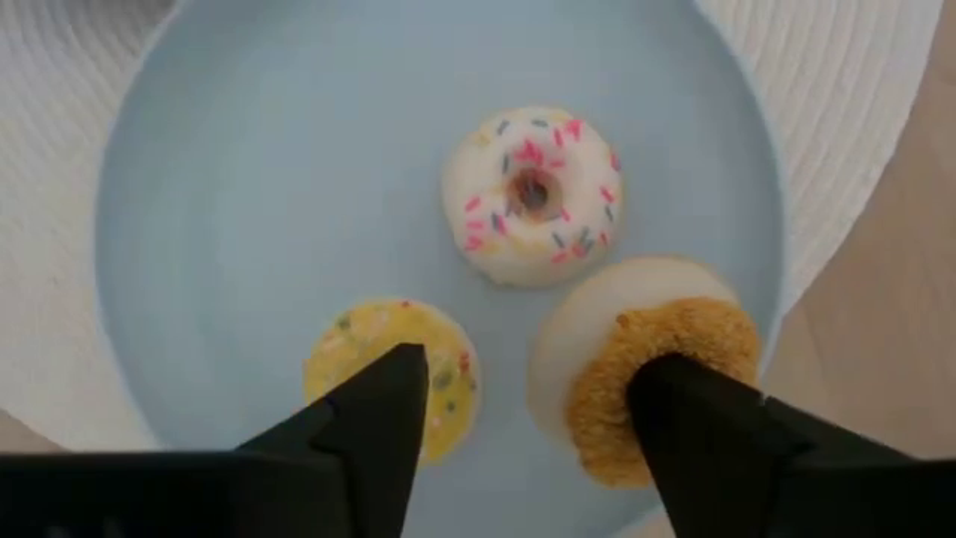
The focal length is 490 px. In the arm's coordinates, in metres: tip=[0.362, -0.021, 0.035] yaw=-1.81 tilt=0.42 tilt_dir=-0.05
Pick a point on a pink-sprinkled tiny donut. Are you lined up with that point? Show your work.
Pink-sprinkled tiny donut: at (532, 195)
Going straight down, the gripper lands at: (525, 354)
Offset right in the image ≈ 0.002 m
Offset up in the image ≈ 0.040 m
Image right, in the arm's axes = (cos(yaw), sin(yaw)) = (cos(-1.81), sin(-1.81)) = (-0.237, -0.972)
Image up, in the arm's axes = (-sin(yaw), cos(yaw)) = (0.972, -0.237)
Move = offset right × image right + offset up × image up = 0.002 × (-0.237, -0.972) + 0.040 × (0.972, -0.237) = (0.038, -0.011) m
Target = tip + move = (0.362, -0.021) + (0.038, -0.011) = (0.400, -0.032) m
Distance to move = √(0.038² + (-0.011)²) = 0.040 m
Lined up (within 0.02 m)? 0.040 ≥ 0.02, so no
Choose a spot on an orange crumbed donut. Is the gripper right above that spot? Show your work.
Orange crumbed donut: at (599, 426)
Going straight down, the gripper lands at: (525, 354)
Offset right in the image ≈ 0.014 m
Offset up in the image ≈ -0.012 m
Image right, in the arm's axes = (cos(yaw), sin(yaw)) = (cos(-1.81), sin(-1.81)) = (-0.237, -0.972)
Image up, in the arm's axes = (-sin(yaw), cos(yaw)) = (0.972, -0.237)
Move = offset right × image right + offset up × image up = 0.014 × (-0.237, -0.972) + (-0.012) × (0.972, -0.237) = (-0.015, -0.011) m
Target = tip + move = (0.362, -0.021) + (-0.015, -0.011) = (0.347, -0.032) m
Distance to move = √((-0.015)² + (-0.011)²) = 0.019 m
Lined up (within 0.02 m)? 0.019 < 0.02, so yes
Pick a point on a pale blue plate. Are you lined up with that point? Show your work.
Pale blue plate: at (256, 195)
Going straight down, the gripper lands at: (525, 354)
Offset right in the image ≈ -0.081 m
Offset up in the image ≈ 0.043 m
Image right, in the arm's axes = (cos(yaw), sin(yaw)) = (cos(-1.81), sin(-1.81)) = (-0.237, -0.972)
Image up, in the arm's axes = (-sin(yaw), cos(yaw)) = (0.972, -0.237)
Move = offset right × image right + offset up × image up = -0.081 × (-0.237, -0.972) + 0.043 × (0.972, -0.237) = (0.061, 0.069) m
Target = tip + move = (0.362, -0.021) + (0.061, 0.069) = (0.423, 0.048) m
Distance to move = √(0.061² + 0.069²) = 0.092 m
Lined up (within 0.02 m)? 0.092 ≥ 0.02, so no
